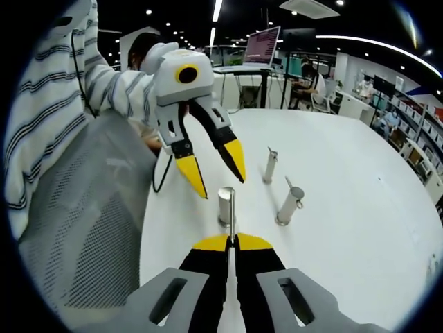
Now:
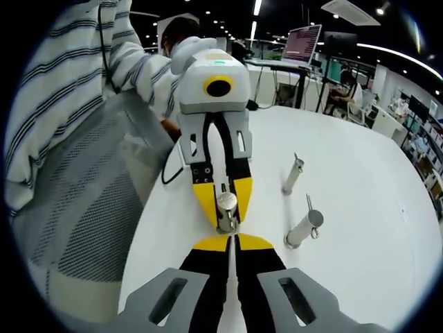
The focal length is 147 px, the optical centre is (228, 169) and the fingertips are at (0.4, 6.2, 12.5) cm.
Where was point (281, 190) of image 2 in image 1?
[262, 181]
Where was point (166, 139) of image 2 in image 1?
[149, 153]
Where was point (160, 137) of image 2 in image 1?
[143, 151]
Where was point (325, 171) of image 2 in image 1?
[298, 158]
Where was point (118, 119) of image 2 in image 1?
[102, 140]
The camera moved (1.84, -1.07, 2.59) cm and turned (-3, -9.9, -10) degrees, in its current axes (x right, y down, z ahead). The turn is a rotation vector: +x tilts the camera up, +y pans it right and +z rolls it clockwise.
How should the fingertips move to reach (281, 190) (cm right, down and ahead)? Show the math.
Same point in image 1: (262, 181)
Lens distortion: small
With the camera's turn undone = (262, 181) rotated by (3, 9.9, 10) degrees = (288, 182)
Parallax in y = 182 - 190 = -8 px, too small to triangulate
Depth ~ 22.3 cm
Right of the camera ~ 8.5 cm
Down from the camera ~ 3.3 cm
From the fingertips = (right, down, depth) - fingertips = (8.5, 3.3, 22.3) - (0.4, 6.2, 12.5) = (8.1, -2.9, 9.8) cm
Between the fingers? no
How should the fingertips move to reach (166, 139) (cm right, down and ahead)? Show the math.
Same point in image 1: (149, 153)
Lens distortion: too large to triangulate
Depth ~ 29.9 cm
Right of the camera ~ -13.6 cm
Down from the camera ~ -6.8 cm
From the fingertips = (right, down, depth) - fingertips = (-13.6, -6.8, 29.9) - (0.4, 6.2, 12.5) = (-14.0, -13.0, 17.4) cm
Between the fingers? no
